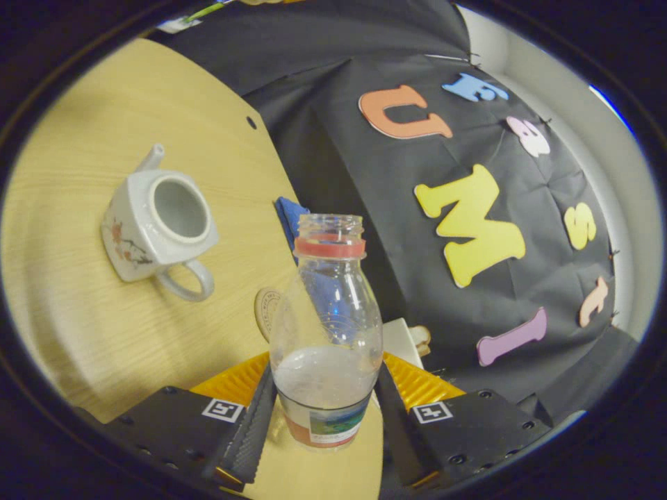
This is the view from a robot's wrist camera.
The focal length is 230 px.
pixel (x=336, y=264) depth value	10.0cm
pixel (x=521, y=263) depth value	54.6cm
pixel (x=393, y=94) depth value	69.3cm
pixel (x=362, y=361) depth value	9.2cm
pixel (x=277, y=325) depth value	10.2cm
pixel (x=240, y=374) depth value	9.3cm
